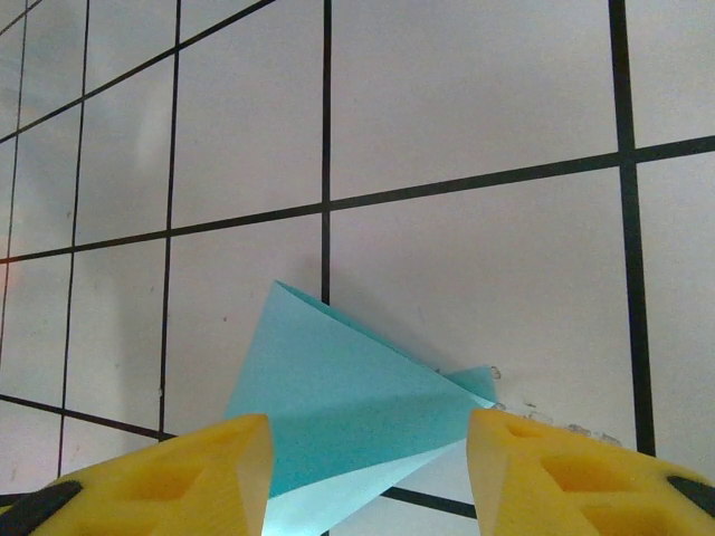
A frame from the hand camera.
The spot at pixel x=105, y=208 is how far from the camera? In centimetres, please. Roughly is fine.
about 26 cm
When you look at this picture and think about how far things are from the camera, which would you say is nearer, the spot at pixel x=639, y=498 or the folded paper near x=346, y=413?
the spot at pixel x=639, y=498
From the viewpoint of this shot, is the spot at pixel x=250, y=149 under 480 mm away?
yes
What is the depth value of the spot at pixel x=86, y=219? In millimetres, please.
about 271 mm
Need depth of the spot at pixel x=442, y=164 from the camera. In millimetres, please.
about 145 mm
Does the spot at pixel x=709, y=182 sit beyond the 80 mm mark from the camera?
yes
